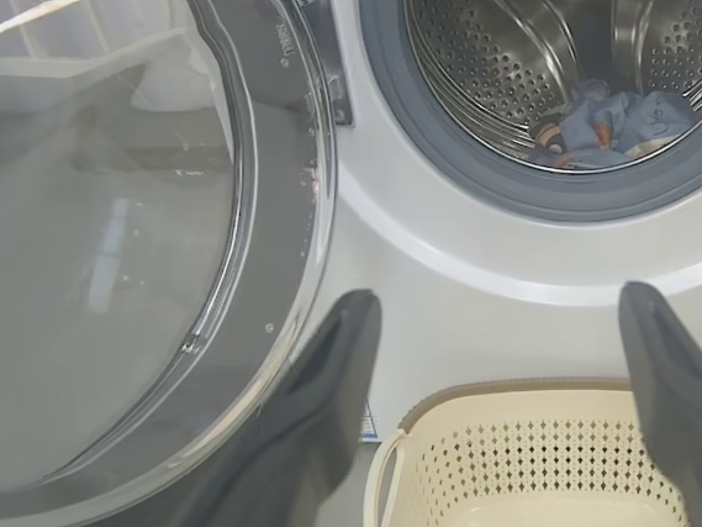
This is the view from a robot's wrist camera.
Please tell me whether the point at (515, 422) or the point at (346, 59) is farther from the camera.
That's the point at (515, 422).

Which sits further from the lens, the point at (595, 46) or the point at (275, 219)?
The point at (595, 46) is the farther one.

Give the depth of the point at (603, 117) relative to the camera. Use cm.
Close to 56.5 cm.

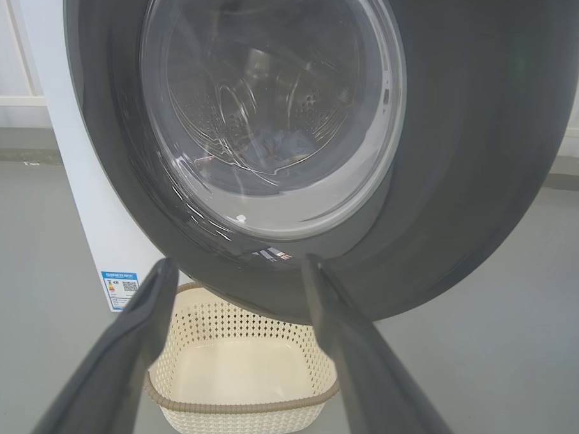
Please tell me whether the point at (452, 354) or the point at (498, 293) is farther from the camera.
That's the point at (498, 293).

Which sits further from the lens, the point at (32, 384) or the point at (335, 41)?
The point at (32, 384) is the farther one.

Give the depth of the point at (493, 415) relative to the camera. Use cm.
Close to 53.1 cm.

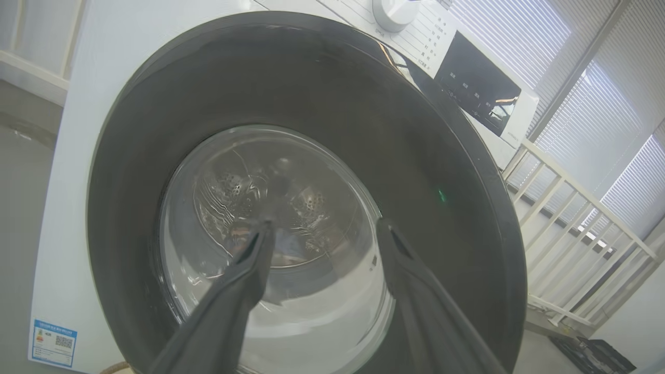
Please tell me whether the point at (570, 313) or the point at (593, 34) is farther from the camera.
That's the point at (570, 313).

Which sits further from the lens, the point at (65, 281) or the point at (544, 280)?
The point at (544, 280) is the farther one.

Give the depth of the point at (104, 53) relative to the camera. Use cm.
Close to 24.0 cm.

